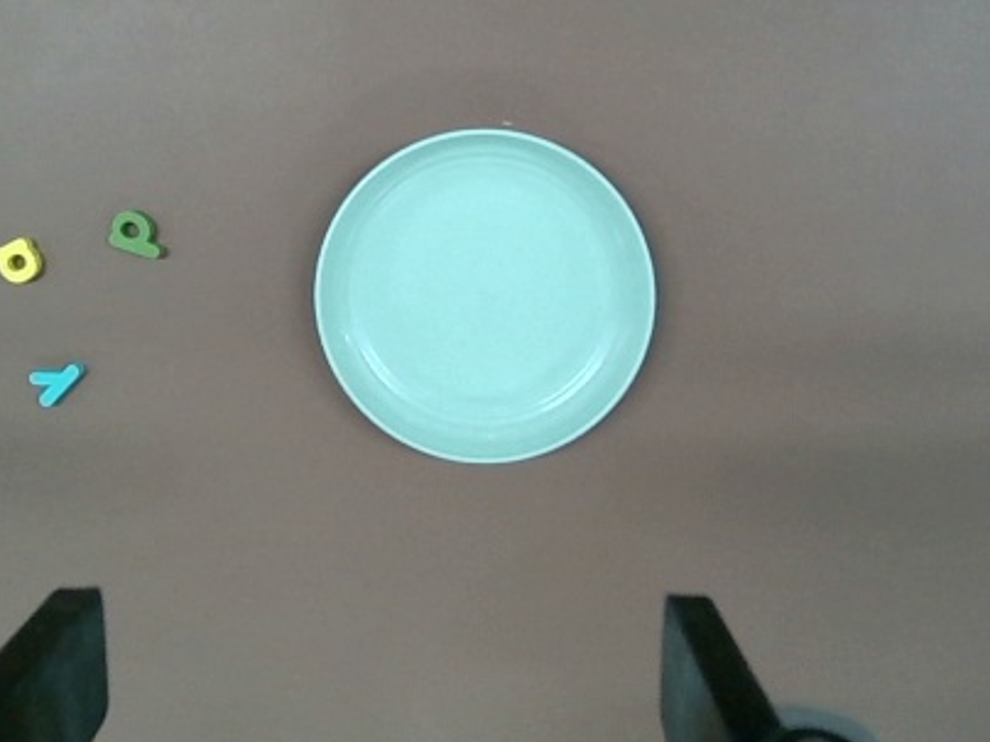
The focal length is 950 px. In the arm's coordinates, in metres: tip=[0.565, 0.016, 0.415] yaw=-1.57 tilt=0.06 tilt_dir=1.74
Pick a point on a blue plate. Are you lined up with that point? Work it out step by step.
Blue plate: pixel (483, 297)
Spot straight below the gripper: (469, 283)
Error right in the image ≈ 0.009 m
Error up in the image ≈ -0.009 m
Image right, in the arm's axes = (cos(yaw), sin(yaw)) = (cos(-1.57), sin(-1.57)) = (0.001, -1.000)
Image up, in the arm's axes = (-sin(yaw), cos(yaw)) = (1.000, 0.001)
Move = error right · image right + error up · image up = 0.009 · (0.001, -1.000) + (-0.009) · (1.000, 0.001) = (-0.009, -0.009) m
New position = tip + move = (0.565, 0.016) + (-0.009, -0.009) = (0.556, 0.007) m
Distance to move = √((-0.009)² + (-0.009)²) = 0.013 m
Lined up (within 0.02 m)? 0.013 < 0.02, so yes
